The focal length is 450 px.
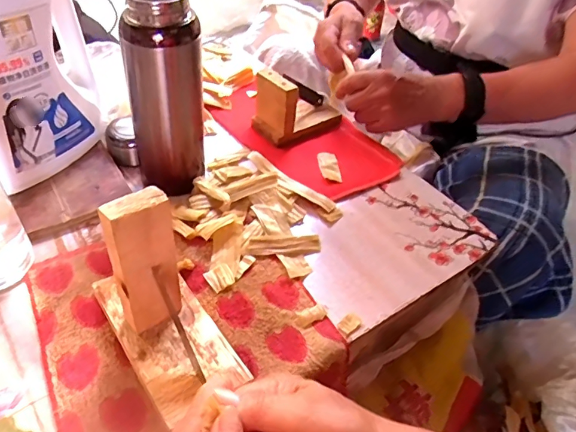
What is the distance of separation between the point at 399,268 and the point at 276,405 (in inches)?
9.39

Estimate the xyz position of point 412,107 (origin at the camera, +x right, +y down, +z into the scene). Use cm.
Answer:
(15.7, -13.8, 59.1)

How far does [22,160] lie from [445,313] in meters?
0.472

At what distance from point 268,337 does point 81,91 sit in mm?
335

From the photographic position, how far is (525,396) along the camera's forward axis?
0.604 metres

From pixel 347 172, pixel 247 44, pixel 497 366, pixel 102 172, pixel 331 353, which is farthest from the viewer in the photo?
pixel 247 44

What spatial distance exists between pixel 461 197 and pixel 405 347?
24.2cm

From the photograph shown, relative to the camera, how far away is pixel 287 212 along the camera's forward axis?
480 millimetres

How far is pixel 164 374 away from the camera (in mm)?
333

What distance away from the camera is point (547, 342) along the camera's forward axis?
654 millimetres

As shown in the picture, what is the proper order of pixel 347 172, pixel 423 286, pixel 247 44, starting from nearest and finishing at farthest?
pixel 423 286 → pixel 347 172 → pixel 247 44

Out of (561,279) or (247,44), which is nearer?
(561,279)

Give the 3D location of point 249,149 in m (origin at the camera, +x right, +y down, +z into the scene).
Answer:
(-0.049, -0.083, 0.568)

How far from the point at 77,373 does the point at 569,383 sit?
60.7 centimetres

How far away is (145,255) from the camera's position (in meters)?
0.315

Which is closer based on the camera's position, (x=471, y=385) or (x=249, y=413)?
(x=249, y=413)

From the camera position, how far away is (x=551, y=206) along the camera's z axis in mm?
587

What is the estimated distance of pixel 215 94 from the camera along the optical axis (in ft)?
2.081

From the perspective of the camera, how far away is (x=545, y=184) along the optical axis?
0.608 m

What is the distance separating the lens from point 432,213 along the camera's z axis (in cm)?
52.4

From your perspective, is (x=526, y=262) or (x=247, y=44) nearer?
(x=526, y=262)

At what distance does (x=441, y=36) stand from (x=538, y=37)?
0.128 meters

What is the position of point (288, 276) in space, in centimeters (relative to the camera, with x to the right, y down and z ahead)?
(0.0, 5.7, 43.2)
